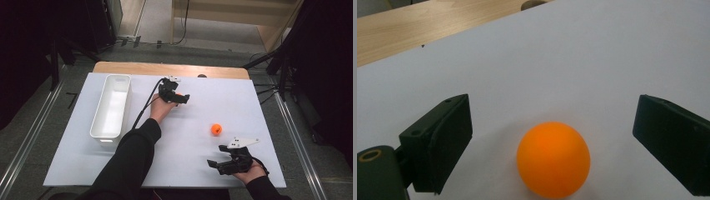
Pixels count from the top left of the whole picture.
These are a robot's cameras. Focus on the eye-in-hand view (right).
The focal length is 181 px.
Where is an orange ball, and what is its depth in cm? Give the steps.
Location: (553, 159)
Opposite edges: (522, 180), (583, 140)
Span in pixels = √((583 - 522)² + (180 - 140)²) = 73 px
Actual span ≈ 3.8 cm
Distance = focal length · actual span / span in pixels = 181 · 3.8 / 73 = 9.4 cm
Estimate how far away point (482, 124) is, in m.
0.128
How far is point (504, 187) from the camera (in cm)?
10.9
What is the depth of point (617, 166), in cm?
12.2
